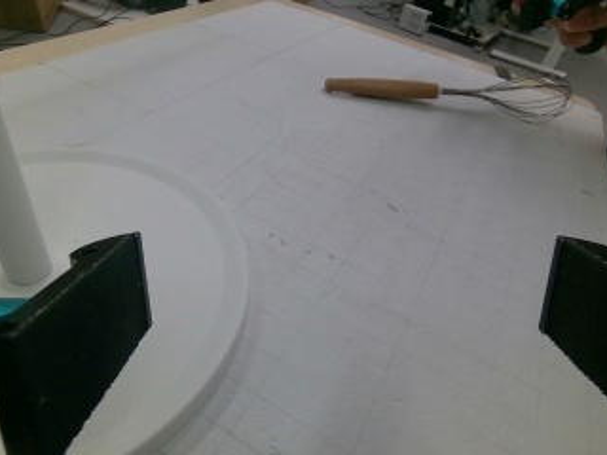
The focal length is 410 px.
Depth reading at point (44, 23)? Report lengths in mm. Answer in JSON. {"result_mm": 2151}
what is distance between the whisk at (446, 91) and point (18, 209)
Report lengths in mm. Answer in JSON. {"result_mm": 468}
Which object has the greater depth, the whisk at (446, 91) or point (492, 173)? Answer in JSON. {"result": "whisk at (446, 91)"}
